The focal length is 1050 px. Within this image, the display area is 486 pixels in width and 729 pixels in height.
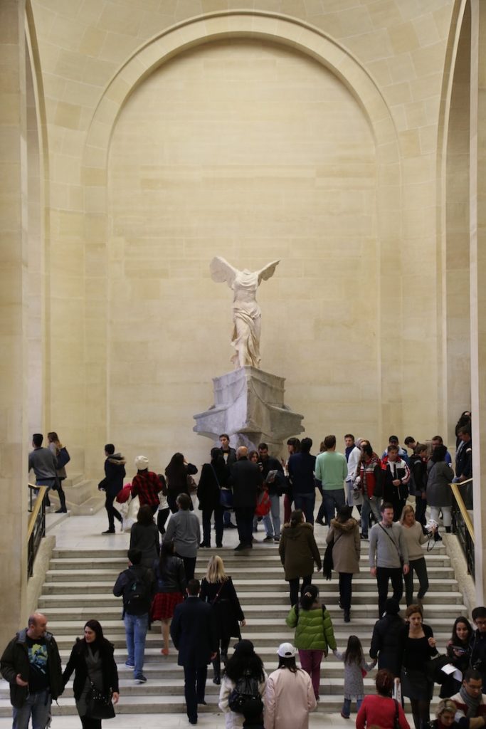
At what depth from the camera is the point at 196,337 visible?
21.2 meters

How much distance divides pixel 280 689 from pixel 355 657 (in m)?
1.68

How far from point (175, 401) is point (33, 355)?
298 centimetres

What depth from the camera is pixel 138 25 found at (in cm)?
2092

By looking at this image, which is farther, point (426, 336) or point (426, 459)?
point (426, 336)

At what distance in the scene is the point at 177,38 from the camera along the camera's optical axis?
21.2m

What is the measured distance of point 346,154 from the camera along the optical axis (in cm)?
2139

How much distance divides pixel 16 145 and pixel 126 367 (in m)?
8.56

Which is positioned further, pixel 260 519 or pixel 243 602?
pixel 260 519

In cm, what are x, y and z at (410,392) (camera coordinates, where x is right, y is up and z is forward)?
(329, -55, 2066)

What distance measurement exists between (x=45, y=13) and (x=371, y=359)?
918 cm

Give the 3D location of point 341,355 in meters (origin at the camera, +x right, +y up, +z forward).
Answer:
(1.97, 0.18, 21.12)

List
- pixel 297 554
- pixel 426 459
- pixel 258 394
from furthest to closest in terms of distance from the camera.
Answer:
pixel 258 394 → pixel 426 459 → pixel 297 554

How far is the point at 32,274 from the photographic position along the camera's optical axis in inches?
787

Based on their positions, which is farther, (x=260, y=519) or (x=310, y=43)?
(x=310, y=43)

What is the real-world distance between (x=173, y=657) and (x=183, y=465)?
289 cm

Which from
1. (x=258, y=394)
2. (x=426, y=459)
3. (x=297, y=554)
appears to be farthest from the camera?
(x=258, y=394)

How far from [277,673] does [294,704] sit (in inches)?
10.9

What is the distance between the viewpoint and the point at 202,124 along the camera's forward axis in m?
21.5

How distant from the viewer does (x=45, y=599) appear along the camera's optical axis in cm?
1316

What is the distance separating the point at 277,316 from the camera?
21188mm

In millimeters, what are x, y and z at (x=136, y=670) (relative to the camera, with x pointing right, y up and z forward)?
(-1155, -3329, 11484)

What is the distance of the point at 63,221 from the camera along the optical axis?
20719mm
